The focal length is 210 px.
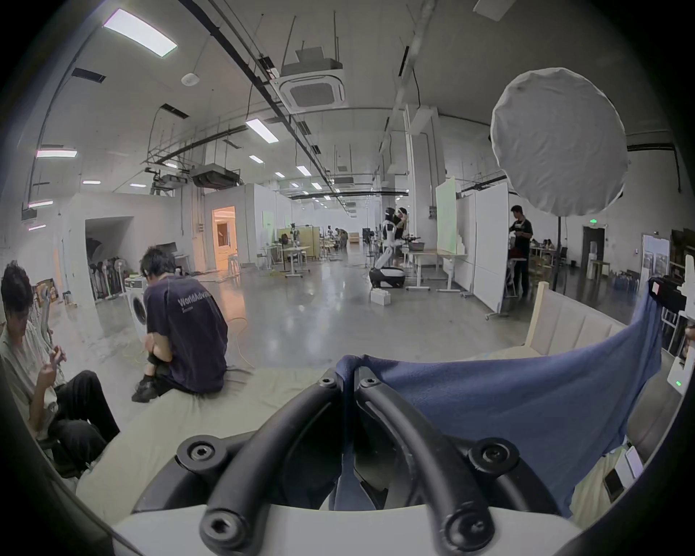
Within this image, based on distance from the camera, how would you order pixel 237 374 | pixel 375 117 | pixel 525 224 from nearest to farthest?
pixel 237 374, pixel 525 224, pixel 375 117

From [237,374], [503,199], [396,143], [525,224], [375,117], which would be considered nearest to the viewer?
[237,374]

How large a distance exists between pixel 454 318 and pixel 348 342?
144.5 centimetres

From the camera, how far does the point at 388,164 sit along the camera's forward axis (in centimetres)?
640.7

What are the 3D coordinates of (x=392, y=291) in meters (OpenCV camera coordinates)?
(0.817, 0.240, 3.711)

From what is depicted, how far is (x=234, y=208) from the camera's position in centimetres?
600.0

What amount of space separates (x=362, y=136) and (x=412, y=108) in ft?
7.718

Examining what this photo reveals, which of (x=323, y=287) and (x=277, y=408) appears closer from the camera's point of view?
(x=277, y=408)

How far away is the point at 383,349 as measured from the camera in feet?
6.373

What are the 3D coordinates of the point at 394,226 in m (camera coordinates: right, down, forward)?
(0.870, -0.998, 3.748)

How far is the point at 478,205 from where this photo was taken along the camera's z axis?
2.785 metres

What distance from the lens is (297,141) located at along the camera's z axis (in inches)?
172.56

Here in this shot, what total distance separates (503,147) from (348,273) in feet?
15.450

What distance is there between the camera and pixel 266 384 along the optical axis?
0.807 m

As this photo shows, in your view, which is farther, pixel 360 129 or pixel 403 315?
pixel 360 129

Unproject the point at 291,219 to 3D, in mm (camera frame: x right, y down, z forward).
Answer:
(-1990, -2084, 6869)

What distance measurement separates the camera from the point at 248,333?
7.706 feet

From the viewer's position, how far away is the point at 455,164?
5251 mm

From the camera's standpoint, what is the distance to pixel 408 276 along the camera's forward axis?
4490 millimetres

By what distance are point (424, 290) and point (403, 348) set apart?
6.804ft

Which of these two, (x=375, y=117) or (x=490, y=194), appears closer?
(x=490, y=194)

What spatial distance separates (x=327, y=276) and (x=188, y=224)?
511.3 centimetres

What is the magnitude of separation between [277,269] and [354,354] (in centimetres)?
481.4
